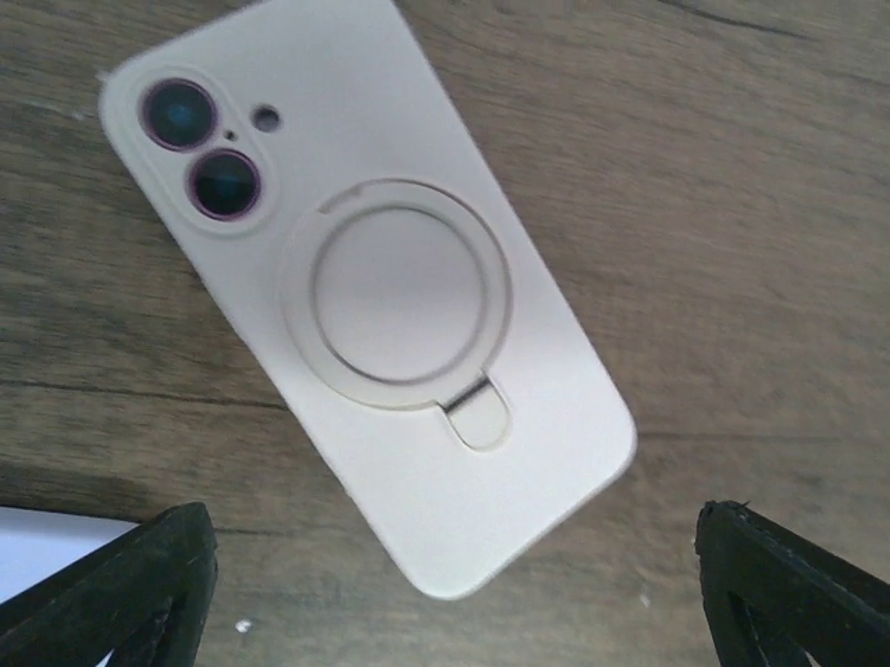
<question>to reach the cased phone near column 292, row 135 do the jaws go right? Return a boolean.</question>
<answer>False</answer>
<question>How far is the cased phone near column 292, row 135 displaced vertically from the end effector's aim, in the end effector frame? Answer in cm. Reply in plain English.</question>
<answer>A correction of 6.1 cm up.</answer>
